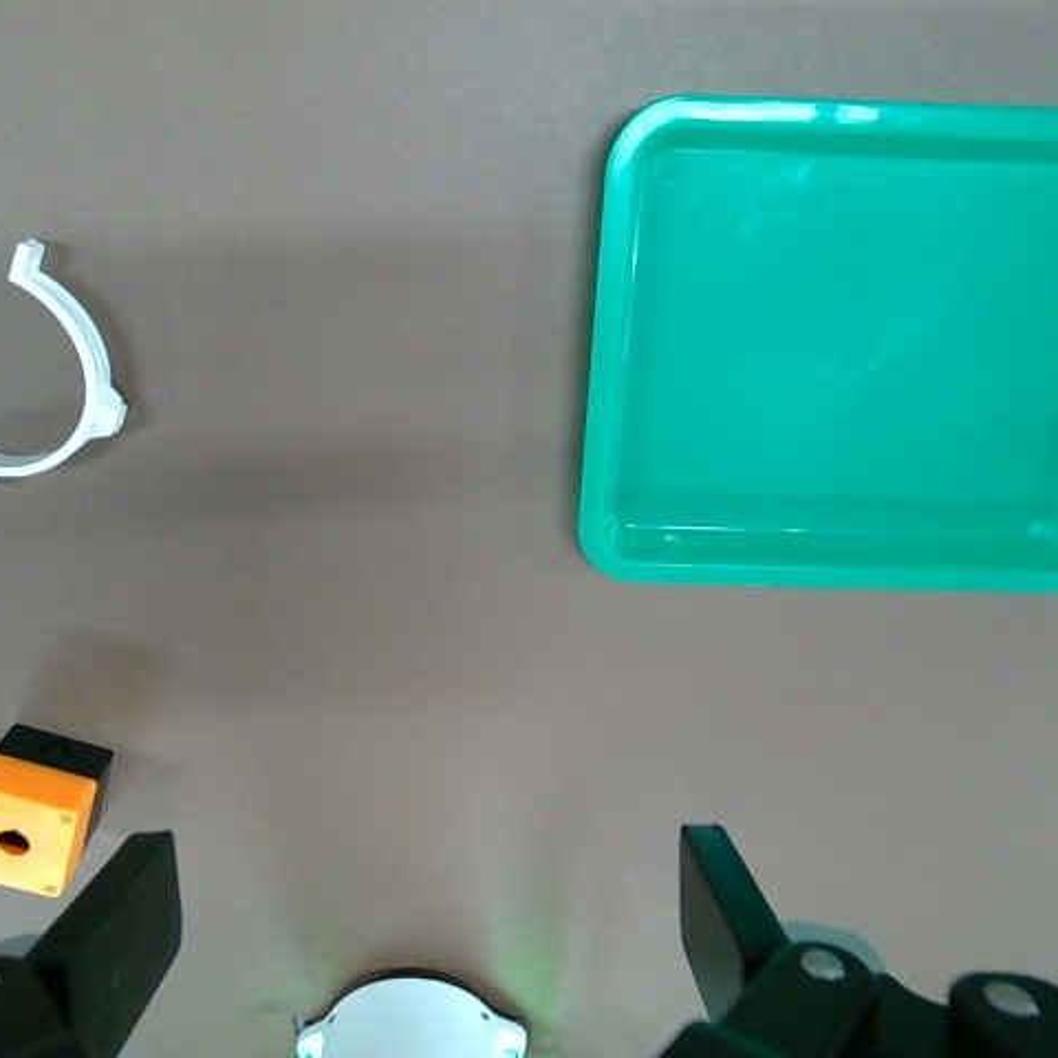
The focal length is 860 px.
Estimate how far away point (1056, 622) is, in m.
0.554
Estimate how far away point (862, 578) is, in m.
0.516
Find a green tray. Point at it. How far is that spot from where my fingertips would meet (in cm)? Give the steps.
Where the fingertips would meet: pixel (429, 843), depth ≈ 16.4 cm
Green tray: pixel (876, 331), depth ≈ 47.9 cm
Ahead = object depth - fingertip depth = 47.9 - 16.4 = 31.5 cm
Right of the fingertips ≈ 23.1 cm
Down from the fingertips ≈ -17.3 cm
Straight-line distance = sqrt(ahead^2 + right^2 + down^2) = sqrt(31.5^2 + 23.1^2 + (-17.3)^2) = 42.7 cm
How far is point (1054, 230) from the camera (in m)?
0.457
